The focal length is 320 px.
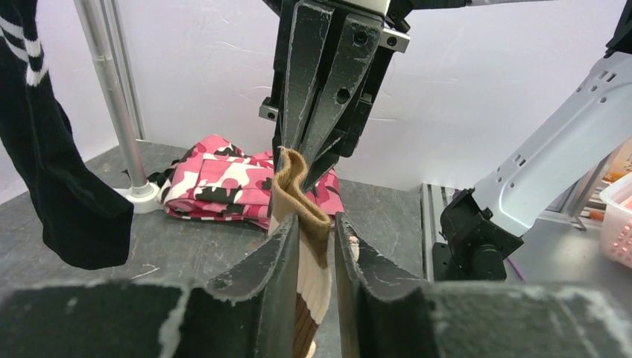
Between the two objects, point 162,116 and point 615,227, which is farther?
point 162,116

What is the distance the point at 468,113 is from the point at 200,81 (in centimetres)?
57.7

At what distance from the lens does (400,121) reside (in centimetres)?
66.8

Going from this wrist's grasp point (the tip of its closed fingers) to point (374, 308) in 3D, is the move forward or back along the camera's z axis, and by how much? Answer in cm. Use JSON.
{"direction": "back", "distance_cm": 10.7}

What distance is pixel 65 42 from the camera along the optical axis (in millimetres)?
627

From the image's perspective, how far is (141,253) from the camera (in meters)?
0.47

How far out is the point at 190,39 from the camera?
2.247 feet

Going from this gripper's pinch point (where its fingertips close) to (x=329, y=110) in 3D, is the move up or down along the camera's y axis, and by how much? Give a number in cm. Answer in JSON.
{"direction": "up", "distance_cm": 5.9}

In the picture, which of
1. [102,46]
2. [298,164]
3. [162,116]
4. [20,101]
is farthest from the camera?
[162,116]

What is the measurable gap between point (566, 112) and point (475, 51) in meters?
0.31

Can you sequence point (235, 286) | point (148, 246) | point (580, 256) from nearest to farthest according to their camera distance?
point (235, 286) < point (148, 246) < point (580, 256)

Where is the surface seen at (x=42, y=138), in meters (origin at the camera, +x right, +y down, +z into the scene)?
(-0.192, -0.029, 0.220)

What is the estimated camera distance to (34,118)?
210mm

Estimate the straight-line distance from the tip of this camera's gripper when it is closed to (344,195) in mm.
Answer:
511

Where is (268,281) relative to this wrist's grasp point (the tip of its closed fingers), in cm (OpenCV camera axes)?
(-1.0, 0.5, -7.5)

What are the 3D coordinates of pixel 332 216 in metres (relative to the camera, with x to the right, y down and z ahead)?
(0.019, 0.061, 0.535)

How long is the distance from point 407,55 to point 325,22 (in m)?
0.48

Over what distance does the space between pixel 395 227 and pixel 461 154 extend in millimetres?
234

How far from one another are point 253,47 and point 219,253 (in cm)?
42.4

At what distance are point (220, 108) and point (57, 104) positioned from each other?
0.54m

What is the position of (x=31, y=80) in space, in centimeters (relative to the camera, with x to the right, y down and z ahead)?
(-17.5, -6.0, 19.3)

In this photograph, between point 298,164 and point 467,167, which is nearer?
point 298,164

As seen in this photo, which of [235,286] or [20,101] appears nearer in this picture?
[235,286]

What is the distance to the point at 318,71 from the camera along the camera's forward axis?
0.619ft

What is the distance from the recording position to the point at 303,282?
0.493 feet

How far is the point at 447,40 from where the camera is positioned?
22.79 inches

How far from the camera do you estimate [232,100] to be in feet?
2.40
